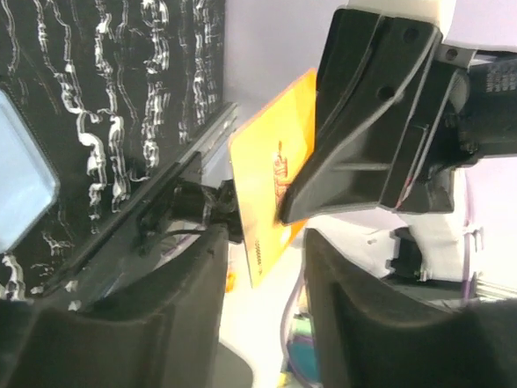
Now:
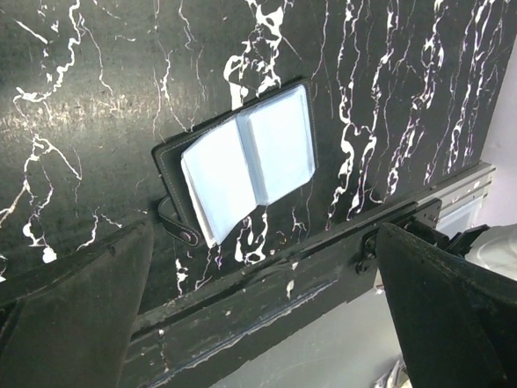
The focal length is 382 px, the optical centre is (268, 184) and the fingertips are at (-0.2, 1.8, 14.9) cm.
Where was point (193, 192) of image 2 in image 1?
out of view
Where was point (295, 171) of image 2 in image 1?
[30, 195]
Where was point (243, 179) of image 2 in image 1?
out of view
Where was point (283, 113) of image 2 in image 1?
out of view
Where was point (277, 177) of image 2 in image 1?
[5, 213]
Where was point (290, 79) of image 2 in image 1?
out of view
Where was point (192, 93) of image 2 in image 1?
out of view
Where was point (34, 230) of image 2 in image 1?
out of view
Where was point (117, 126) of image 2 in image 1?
out of view
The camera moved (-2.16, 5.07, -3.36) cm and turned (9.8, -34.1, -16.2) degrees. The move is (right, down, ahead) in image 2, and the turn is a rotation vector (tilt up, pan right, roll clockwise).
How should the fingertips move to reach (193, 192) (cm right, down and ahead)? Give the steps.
Same point in image 1: out of view, so can't triangulate
Depth: about 30.0 cm
Right of the camera = (x - centre x) * depth / focal length = (193 - 268) * 30.0 / 382 = -5.9 cm
Down from the camera = (y - centre y) * depth / focal length = (192 - 184) * 30.0 / 382 = 0.6 cm
Offset = (right, down, depth) - fingertips = (-5.9, 0.6, 30.0) - (-0.2, 1.8, 14.9) = (-5.7, -1.2, 15.1) cm
If I closed now, would that point be between the fingertips? no
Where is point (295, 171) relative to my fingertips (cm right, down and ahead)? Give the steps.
Same point in image 1: (30, 195)
Lens distortion: small
Without the rotation = (30, 195) rotated by (-9.8, 34.1, 16.2) degrees = (276, 228)
Shift in y = 228 - 171 = 57 px
Pixels from centre = 228 - 184 = 44 px
Depth = (focal length * move down - pixels from centre * move ahead) / shift = (382 * 5.07 - 44 * (-3.36)) / 57 = (1936.74 - (-147.84)) / 57 = 2084.58 / 57 = 36.6 cm
Right of the camera = (x - centre x) * depth / focal length = (295 - 268) * 36.6 / 382 = 2.6 cm
Down from the camera = (y - centre y) * depth / focal length = (171 - 184) * 36.6 / 382 = -1.2 cm
Offset = (right, down, depth) - fingertips = (2.6, -1.2, 36.6) - (-0.2, 1.8, 14.9) = (2.8, -3.0, 21.7) cm
If I closed now, would that point be between the fingertips? no
